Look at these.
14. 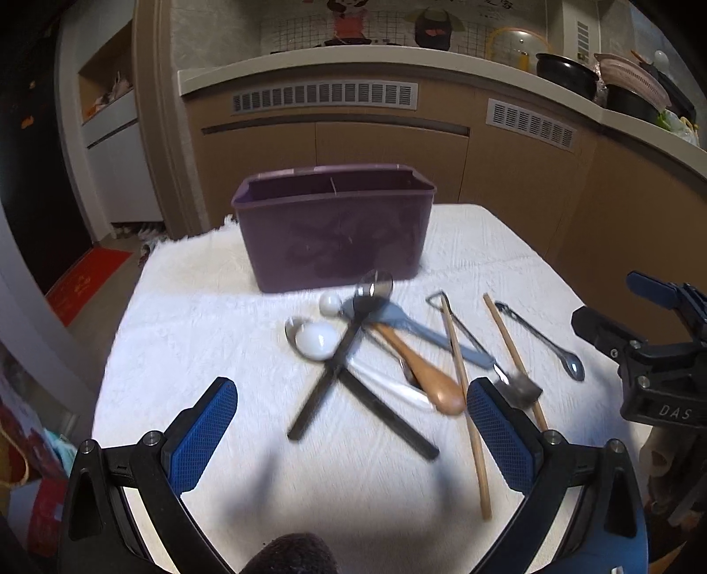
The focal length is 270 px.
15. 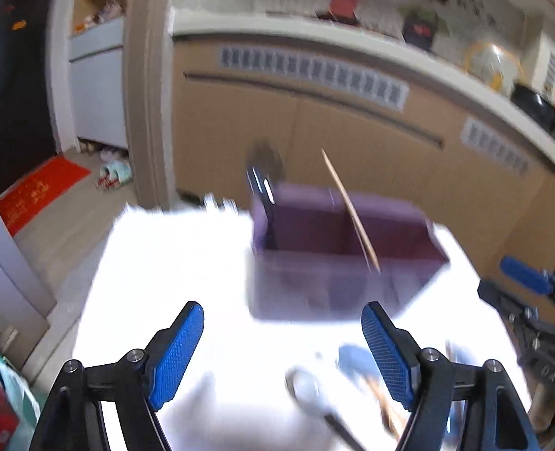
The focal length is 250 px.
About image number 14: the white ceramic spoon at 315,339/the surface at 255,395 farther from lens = The white ceramic spoon at 315,339.
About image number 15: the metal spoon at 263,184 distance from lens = 20.9 cm.
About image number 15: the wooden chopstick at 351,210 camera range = 22.9 cm.
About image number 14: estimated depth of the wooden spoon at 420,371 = 21.0 cm.
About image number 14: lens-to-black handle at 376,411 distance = 19.0 cm.
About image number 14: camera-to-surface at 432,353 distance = 23.1 cm.
